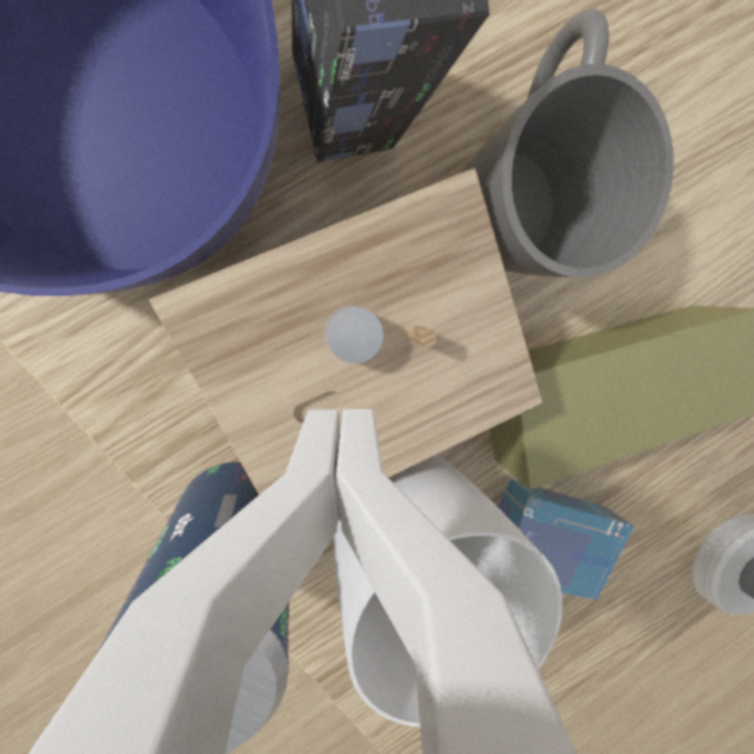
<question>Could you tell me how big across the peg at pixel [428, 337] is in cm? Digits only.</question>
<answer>0.7</answer>
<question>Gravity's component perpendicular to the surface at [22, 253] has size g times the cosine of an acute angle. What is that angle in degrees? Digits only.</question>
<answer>76</answer>
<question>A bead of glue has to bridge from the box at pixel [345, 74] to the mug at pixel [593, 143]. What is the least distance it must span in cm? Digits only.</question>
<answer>3.4</answer>
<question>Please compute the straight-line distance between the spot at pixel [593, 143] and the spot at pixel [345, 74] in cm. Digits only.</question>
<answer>14.6</answer>
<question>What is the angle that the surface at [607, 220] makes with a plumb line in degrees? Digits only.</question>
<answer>5</answer>
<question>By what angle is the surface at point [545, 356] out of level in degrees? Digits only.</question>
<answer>90</answer>
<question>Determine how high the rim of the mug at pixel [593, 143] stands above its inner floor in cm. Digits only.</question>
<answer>7.2</answer>
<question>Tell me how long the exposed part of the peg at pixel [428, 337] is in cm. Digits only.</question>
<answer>1.8</answer>
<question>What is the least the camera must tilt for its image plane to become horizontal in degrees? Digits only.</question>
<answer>17</answer>
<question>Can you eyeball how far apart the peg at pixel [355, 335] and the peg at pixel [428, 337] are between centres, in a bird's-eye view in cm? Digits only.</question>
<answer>2.9</answer>
